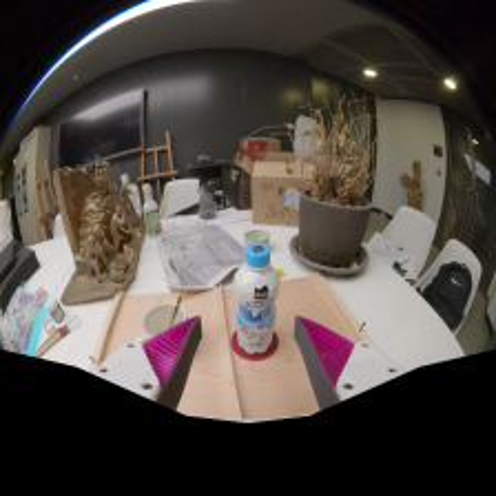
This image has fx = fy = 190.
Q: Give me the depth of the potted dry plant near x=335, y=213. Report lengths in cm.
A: ~46 cm
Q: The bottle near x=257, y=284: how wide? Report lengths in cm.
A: ~5 cm
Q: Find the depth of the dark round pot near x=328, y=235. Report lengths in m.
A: ~0.49 m
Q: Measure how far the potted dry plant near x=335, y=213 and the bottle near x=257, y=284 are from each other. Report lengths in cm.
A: ~33 cm
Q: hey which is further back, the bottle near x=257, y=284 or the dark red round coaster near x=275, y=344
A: the dark red round coaster
